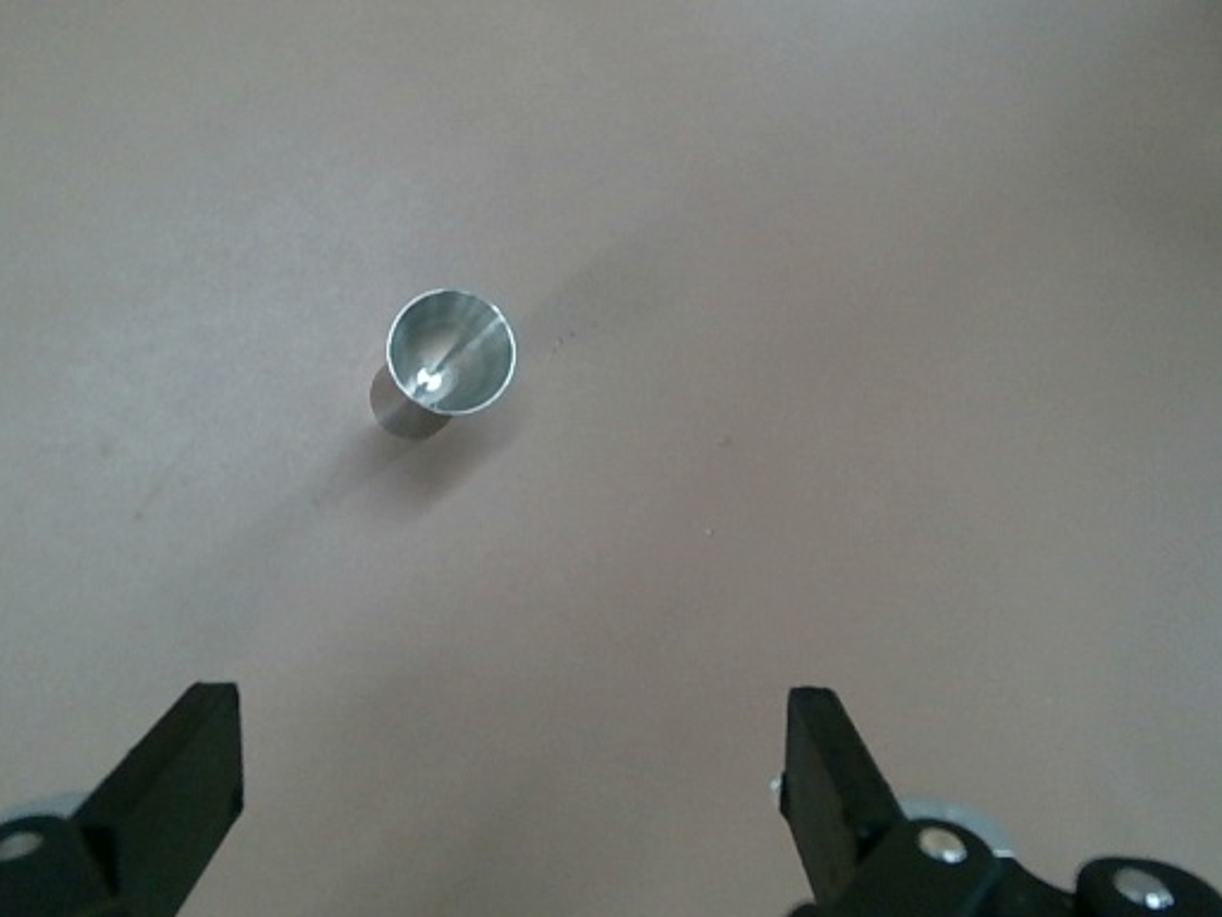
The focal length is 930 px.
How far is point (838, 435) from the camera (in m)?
0.520
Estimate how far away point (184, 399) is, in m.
0.423
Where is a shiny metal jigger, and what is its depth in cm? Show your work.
Location: (437, 330)
Endpoints: (386, 348), (504, 387)
Apparent span = √((504 − 386)² + (387 − 348)²) = 124 px
Physical span ≈ 4.7 cm
Distance from the camera = focal length × physical span / apparent span = 930 × 4.7 / 124 = 35.2 cm
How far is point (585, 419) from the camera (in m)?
0.478
